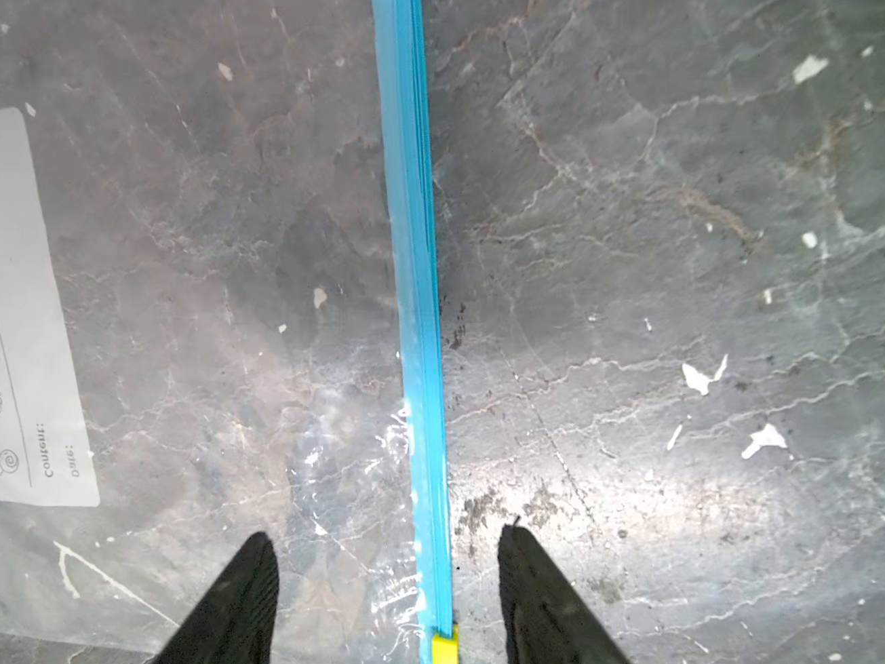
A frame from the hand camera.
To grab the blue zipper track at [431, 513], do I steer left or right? Hmm, right.
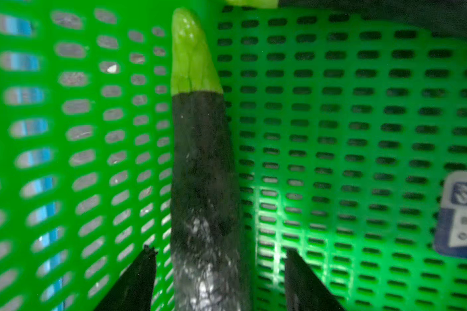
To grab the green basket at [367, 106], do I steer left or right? Hmm, right.
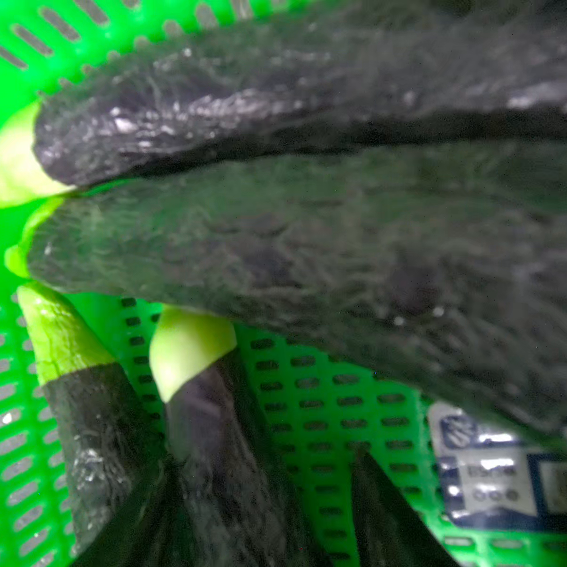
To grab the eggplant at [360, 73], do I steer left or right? Hmm, right.
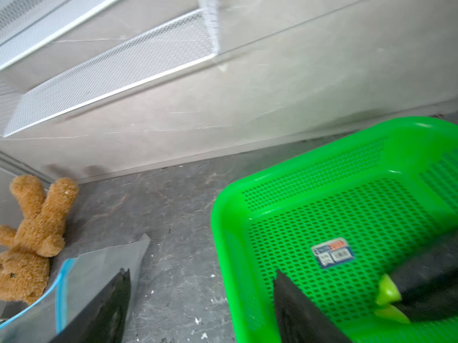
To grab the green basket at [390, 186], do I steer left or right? Hmm, right.
